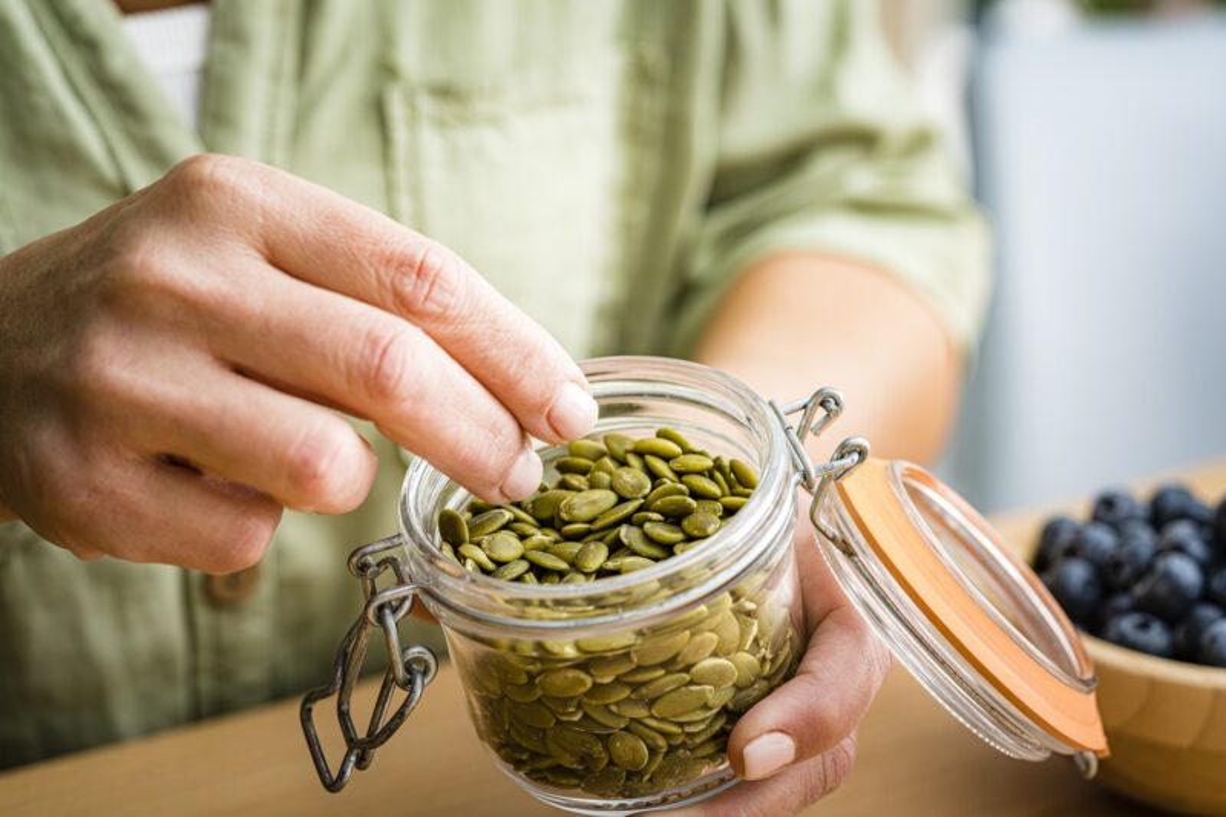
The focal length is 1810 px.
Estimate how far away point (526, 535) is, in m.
0.422
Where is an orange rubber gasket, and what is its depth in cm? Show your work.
Pixel: (963, 609)
Edges: (846, 477), (1098, 753)
Apparent size = sqrt((1098 - 846)^2 + (753 - 477)^2) = 374 px
Actual size ≈ 8.6 cm
Distance from the camera = focal length * actual size / apparent size = 1810 * 8.6 / 374 = 41.6 cm
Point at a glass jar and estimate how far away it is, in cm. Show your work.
Pixel: (707, 615)
Edges: (339, 652), (1038, 584)
Apparent size = sqrt((1038 - 339)^2 + (652 - 584)^2) = 702 px
Actual size ≈ 15.9 cm
Distance from the camera = focal length * actual size / apparent size = 1810 * 15.9 / 702 = 41.0 cm
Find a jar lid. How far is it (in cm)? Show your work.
Pixel: (961, 612)
Edges: (842, 477), (1096, 765)
Apparent size = sqrt((1096 - 842)^2 + (765 - 477)^2) = 384 px
Actual size ≈ 9.0 cm
Distance from the camera = focal length * actual size / apparent size = 1810 * 9.0 / 384 = 42.4 cm
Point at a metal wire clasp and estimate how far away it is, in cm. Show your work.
Pixel: (351, 658)
Edges: (339, 790), (400, 538)
Apparent size = sqrt((400 - 339)^2 + (790 - 538)^2) = 259 px
Actual size ≈ 5.8 cm
Distance from the camera = focal length * actual size / apparent size = 1810 * 5.8 / 259 = 40.5 cm
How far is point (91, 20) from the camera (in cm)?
54.4
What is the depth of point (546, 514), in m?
0.429
